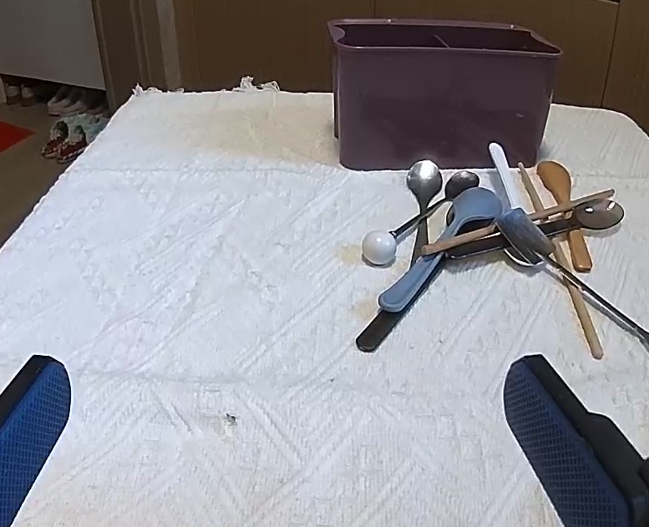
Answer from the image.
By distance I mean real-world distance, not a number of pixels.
- I want to know how far the spot at pixel x=38, y=368 is from the spot at pixel x=2, y=12.
- 220.8 cm
- How far away does the spot at pixel x=139, y=303 sit from the point where this was shot?
- 29.7 cm
- How far from the camera would you say the spot at pixel x=516, y=181 is?
- 40.7 cm
